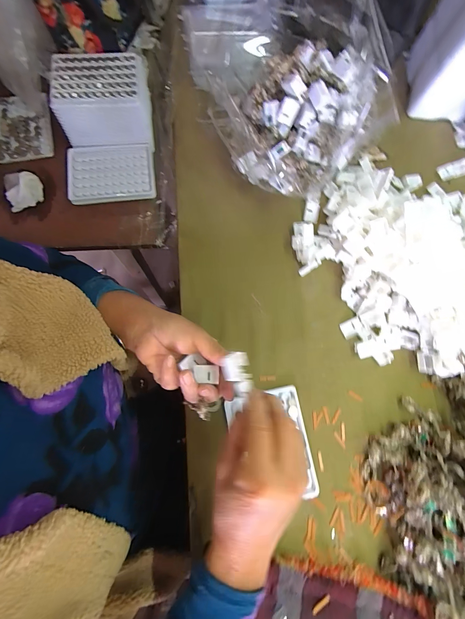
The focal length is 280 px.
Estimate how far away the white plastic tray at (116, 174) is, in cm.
44.7
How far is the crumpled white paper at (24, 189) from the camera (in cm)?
44.1
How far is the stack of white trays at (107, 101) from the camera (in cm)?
43.9
